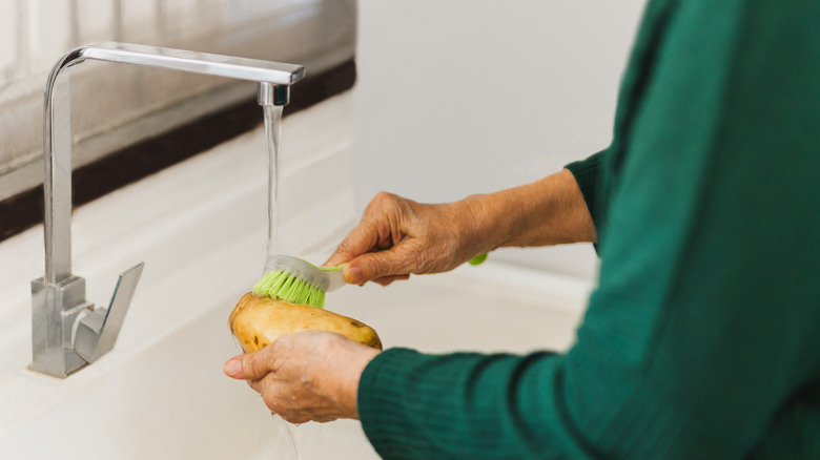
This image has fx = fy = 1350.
size check: the potato located at (289, 320) or the faucet lever, which wins?

The potato

Tell me if the faucet lever is wider than 0.2 feet. Yes or no?

No

What's the depth of the scrub brush located at (306, 279) in this frame? Round it. Spell it out.

Four feet

